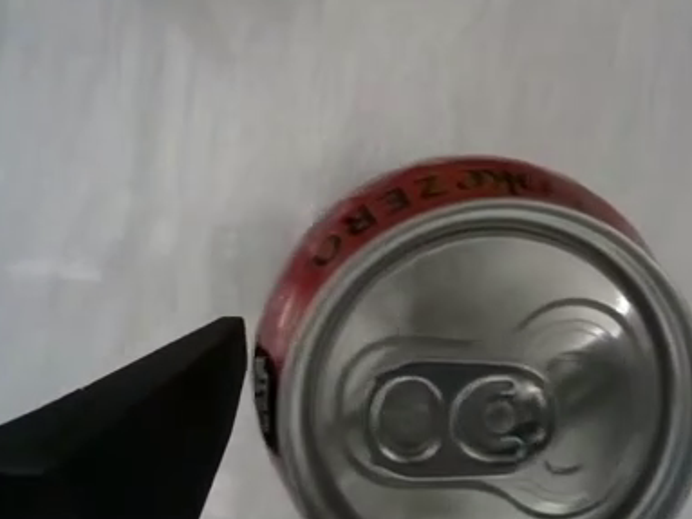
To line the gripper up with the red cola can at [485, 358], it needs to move 3 mm right.
